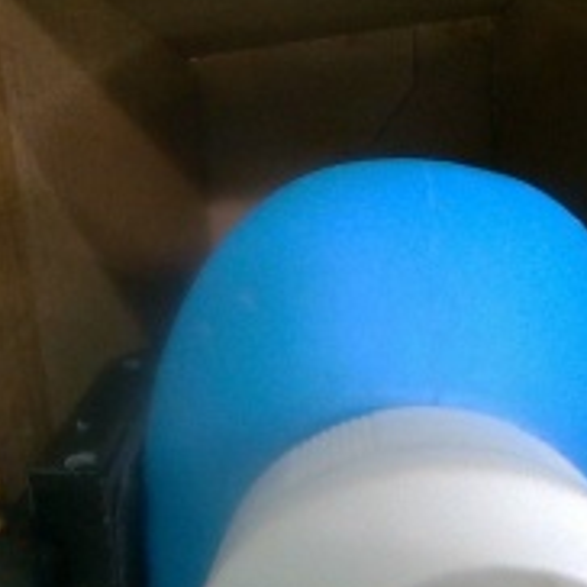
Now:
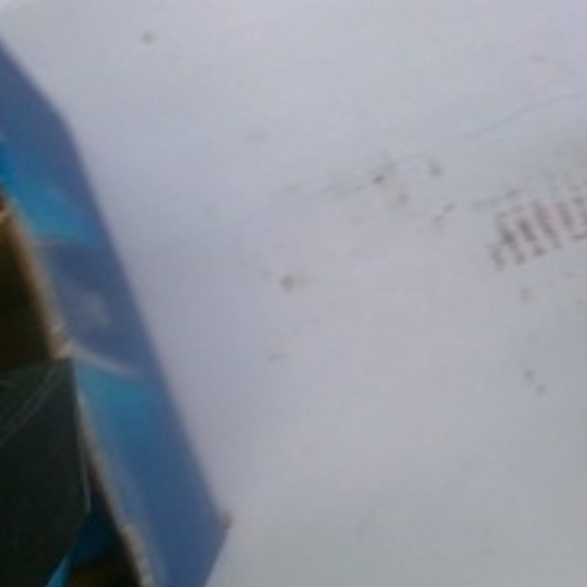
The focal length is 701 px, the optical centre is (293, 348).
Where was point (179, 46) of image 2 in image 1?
out of view
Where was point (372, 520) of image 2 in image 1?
out of view
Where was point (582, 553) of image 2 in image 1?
out of view
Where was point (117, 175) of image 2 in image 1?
out of view
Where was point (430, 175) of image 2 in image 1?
out of view
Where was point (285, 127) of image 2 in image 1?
out of view
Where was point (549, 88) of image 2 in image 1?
out of view
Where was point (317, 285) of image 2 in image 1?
out of view
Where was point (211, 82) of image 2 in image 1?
out of view
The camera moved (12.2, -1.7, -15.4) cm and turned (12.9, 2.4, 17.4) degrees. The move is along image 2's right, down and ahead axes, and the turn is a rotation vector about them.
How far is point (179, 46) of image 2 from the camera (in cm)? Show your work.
In image 1: out of view, so can't triangulate
Depth ≈ 38.6 cm
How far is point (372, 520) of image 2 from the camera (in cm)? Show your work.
In image 1: out of view, so can't triangulate
Depth ≈ 38.5 cm
